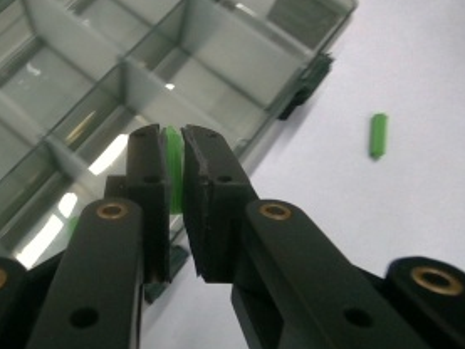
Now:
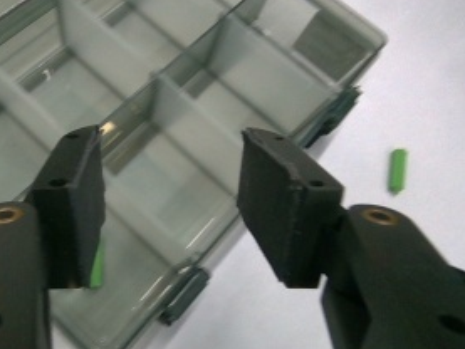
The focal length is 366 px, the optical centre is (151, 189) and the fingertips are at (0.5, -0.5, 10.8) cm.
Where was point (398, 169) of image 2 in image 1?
[379, 134]
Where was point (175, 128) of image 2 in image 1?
[149, 110]
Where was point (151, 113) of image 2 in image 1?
[125, 96]
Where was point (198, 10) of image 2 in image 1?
out of view
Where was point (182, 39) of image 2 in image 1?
[151, 19]
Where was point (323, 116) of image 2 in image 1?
[294, 87]
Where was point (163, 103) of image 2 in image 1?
[134, 85]
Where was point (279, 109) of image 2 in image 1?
[255, 83]
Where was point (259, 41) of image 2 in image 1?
[227, 14]
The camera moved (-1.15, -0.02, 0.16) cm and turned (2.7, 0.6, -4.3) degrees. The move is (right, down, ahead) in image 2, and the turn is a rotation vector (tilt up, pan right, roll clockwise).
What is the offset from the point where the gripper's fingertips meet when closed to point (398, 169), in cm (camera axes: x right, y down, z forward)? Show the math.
Match in image 1: (379, 134)
Lens distortion: small
Without the rotation = (379, 134) rotated by (-2.7, -0.6, 4.3) degrees = (375, 169)
Shift in x = 375 - 398 = -23 px
Pixels from centre = 375 - 151 = 224 px
Depth = (focal length * move right - pixels from centre * move ahead) / shift = (366 * (-1.15) - 224 * 0.16) / (-23) = (-420.9 - 35.84) / (-23) = -456.74 / (-23) = 19.9 cm
Right of the camera: about 13.6 cm
Down from the camera: about -1.1 cm
Offset = (right, down, depth) - fingertips = (13.6, -1.1, 19.9) - (0.5, -0.5, 10.8) = (13.1, -0.6, 9.1) cm
Would closing now pinch that exact spot? no
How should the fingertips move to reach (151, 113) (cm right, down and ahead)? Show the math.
Match in image 1: (125, 96)
Lens distortion: small
Without the rotation = (125, 96) rotated by (-2.7, -0.6, 4.3) degrees = (128, 112)
Shift in x = 128 - 151 = -23 px
Pixels from centre = 128 - 151 = -23 px
Depth = (focal length * move right - pixels from centre * move ahead) / shift = (366 * (-1.15) - (-23) * 0.16) / (-23) = (-420.9 - (-3.68)) / (-23) = -417.22 / (-23) = 18.1 cm
Right of the camera = (x - centre x) * depth / focal length = (151 - 151) * 18.1 / 366 = 0.0 cm
Down from the camera = (y - centre y) * depth / focal length = (113 - 189) * 18.1 / 366 = -3.8 cm
Offset = (right, down, depth) - fingertips = (0.0, -3.8, 18.1) - (0.5, -0.5, 10.8) = (-0.5, -3.3, 7.3) cm
Would closing now pinch that exact spot? no
